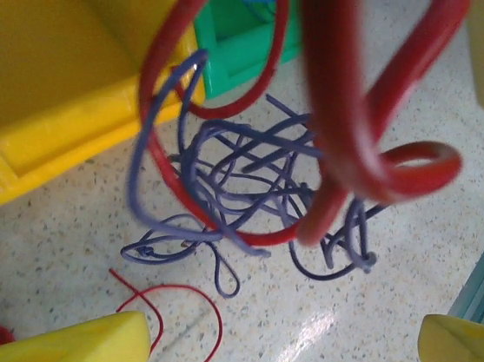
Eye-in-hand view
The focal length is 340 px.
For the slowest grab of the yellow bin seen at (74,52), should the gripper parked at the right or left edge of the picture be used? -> Right.
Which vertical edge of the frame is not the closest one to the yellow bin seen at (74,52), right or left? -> Right.
